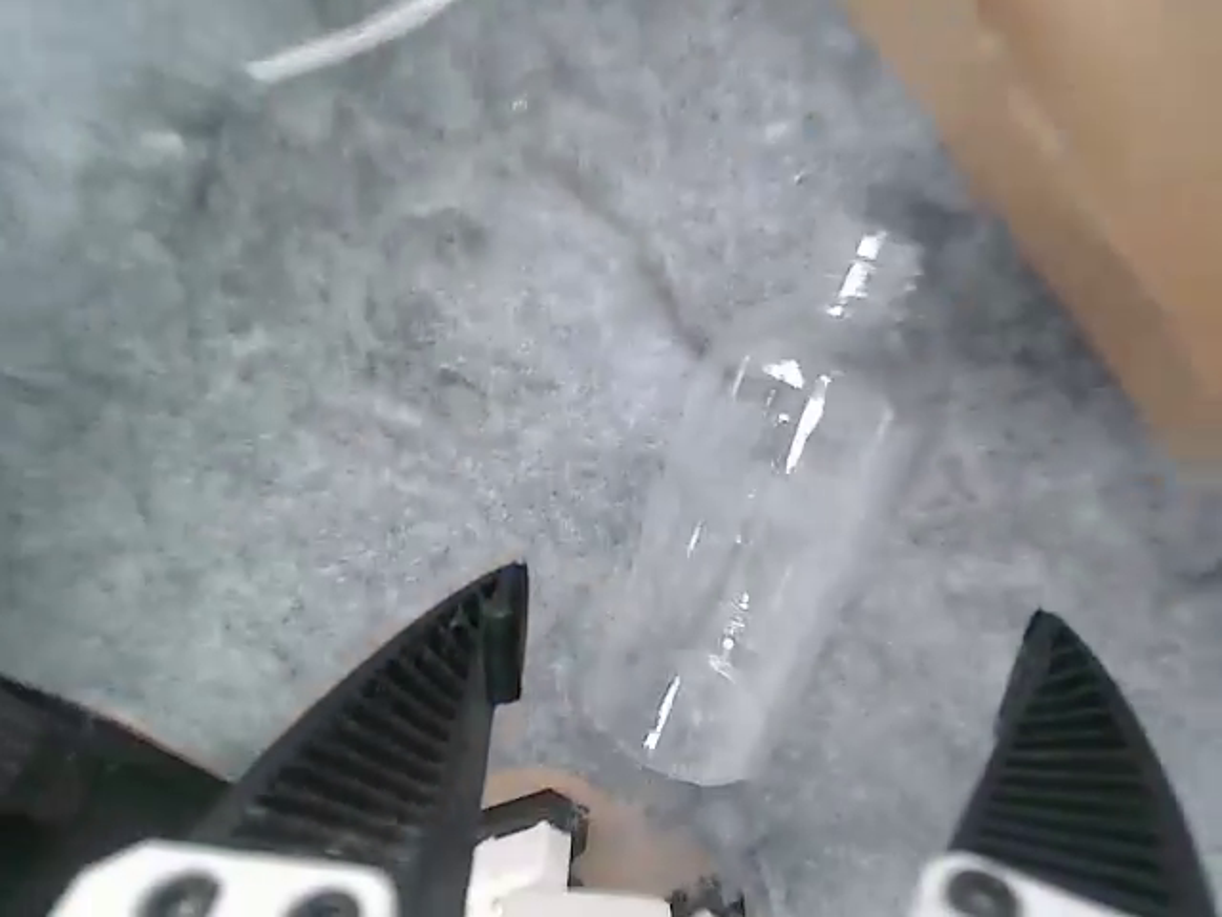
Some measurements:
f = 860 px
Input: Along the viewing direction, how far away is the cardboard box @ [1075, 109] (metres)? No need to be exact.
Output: 0.17
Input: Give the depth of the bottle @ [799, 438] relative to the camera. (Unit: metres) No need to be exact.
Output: 0.19
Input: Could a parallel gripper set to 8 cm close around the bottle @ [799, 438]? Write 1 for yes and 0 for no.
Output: 1
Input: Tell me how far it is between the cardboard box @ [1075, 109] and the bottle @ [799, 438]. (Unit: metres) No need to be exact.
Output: 0.08
